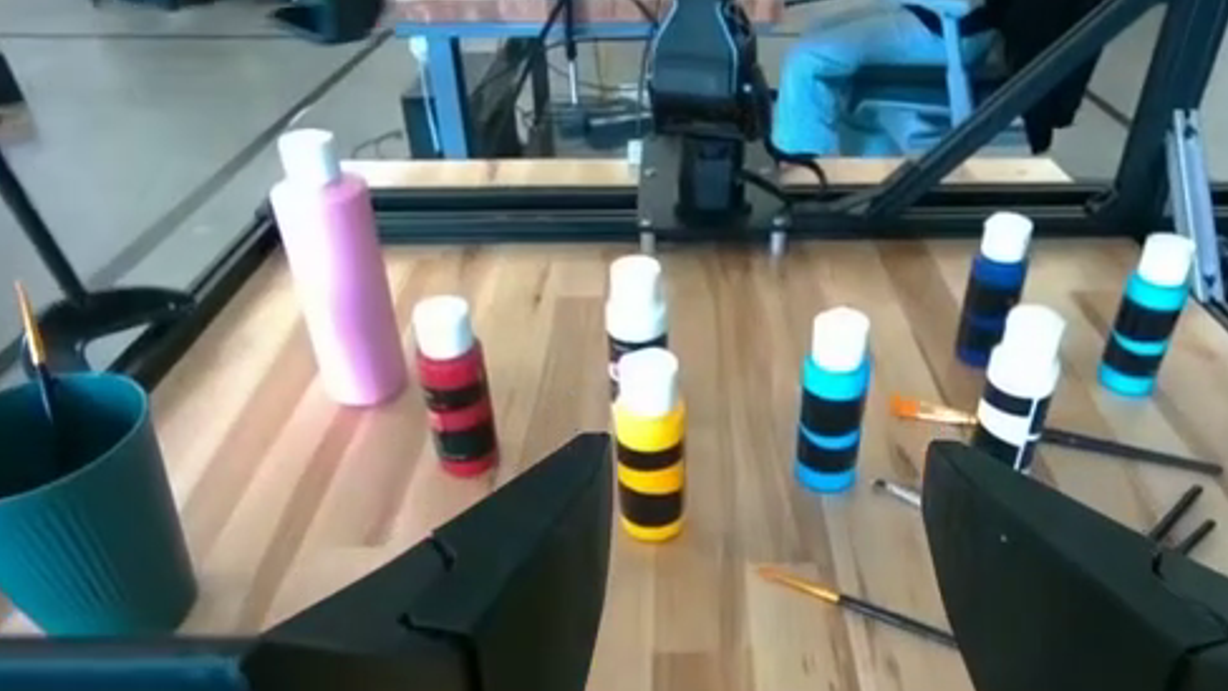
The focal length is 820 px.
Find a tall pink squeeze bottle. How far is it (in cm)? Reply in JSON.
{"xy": [321, 197], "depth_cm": 42.9}
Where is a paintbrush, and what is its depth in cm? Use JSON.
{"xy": [775, 576], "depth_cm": 39.2}
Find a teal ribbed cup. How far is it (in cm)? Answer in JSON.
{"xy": [56, 518], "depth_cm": 29.7}
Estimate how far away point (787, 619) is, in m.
0.37
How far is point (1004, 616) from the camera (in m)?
0.08
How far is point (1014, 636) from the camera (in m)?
0.08
